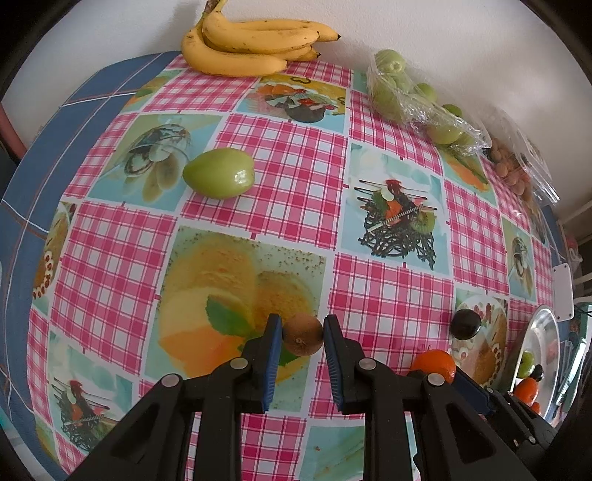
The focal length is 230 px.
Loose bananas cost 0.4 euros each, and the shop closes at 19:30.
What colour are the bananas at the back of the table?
The bananas are yellow.
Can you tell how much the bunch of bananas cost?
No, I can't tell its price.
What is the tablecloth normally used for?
Covering and protecting a table
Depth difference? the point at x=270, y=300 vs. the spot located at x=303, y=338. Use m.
approximately 0.035 m
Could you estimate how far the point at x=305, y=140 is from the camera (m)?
approximately 0.194 m
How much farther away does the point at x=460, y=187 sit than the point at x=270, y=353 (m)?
approximately 0.138 m
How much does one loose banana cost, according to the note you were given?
One loose banana costs 0.4 euros.
